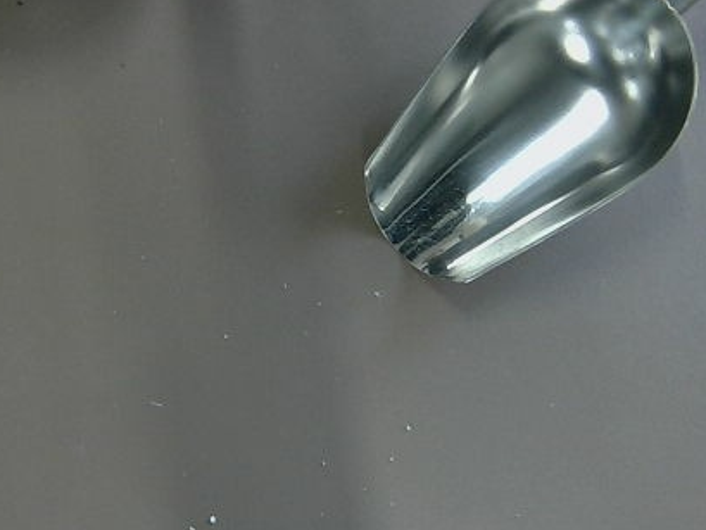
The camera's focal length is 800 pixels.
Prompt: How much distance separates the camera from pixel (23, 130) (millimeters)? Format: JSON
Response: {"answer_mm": 393}

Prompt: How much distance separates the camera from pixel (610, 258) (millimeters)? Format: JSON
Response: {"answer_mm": 363}

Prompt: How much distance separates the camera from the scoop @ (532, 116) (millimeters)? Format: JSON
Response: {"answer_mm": 342}

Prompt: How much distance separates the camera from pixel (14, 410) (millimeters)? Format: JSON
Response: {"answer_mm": 384}

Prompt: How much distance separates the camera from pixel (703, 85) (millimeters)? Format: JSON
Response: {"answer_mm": 364}

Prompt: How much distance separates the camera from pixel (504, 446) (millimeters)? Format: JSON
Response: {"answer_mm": 361}

